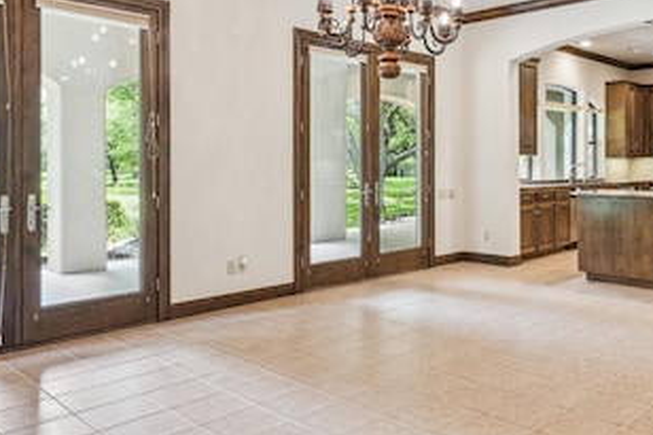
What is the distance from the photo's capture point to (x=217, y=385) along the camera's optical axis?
3.88m

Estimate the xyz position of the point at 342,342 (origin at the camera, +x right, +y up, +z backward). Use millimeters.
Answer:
(153, -887, -4570)

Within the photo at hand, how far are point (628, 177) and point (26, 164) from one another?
9526 millimetres

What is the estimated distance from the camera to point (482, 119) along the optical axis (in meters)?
7.52

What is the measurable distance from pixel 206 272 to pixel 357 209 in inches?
74.0

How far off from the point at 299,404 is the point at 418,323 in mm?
1724

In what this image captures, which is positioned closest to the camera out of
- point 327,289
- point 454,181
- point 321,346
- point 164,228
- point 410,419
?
point 410,419

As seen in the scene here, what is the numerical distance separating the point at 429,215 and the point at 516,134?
1489 mm

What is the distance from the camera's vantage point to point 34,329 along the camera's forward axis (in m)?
4.88

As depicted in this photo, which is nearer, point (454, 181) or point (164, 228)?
point (164, 228)

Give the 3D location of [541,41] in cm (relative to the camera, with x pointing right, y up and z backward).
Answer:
(253, 207, -675)

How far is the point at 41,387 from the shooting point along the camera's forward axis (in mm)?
4053

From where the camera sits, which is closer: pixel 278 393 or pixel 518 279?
pixel 278 393

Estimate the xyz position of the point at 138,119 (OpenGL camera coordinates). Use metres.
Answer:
(-1.44, 0.80, -5.23)

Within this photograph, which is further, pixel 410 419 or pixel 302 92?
pixel 302 92

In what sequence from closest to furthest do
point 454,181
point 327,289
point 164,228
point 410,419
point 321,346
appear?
point 410,419 → point 321,346 → point 164,228 → point 327,289 → point 454,181

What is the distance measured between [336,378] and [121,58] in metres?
3.10

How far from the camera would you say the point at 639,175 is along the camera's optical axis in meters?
10.5

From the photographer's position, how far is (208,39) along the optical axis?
552cm

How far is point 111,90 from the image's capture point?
5.16 m

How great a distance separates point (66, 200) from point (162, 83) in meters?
1.14

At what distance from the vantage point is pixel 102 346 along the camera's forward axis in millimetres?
4825

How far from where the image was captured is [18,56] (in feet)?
15.2
